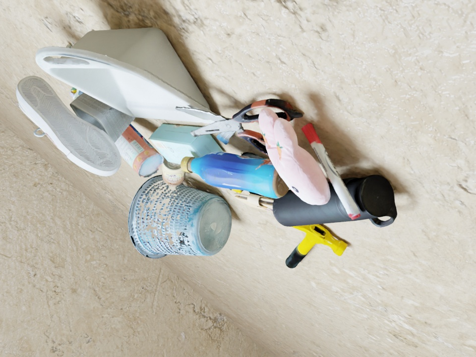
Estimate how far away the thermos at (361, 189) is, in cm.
72.9
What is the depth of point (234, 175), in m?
0.776
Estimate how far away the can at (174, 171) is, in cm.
109.7
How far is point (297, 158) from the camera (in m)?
0.617
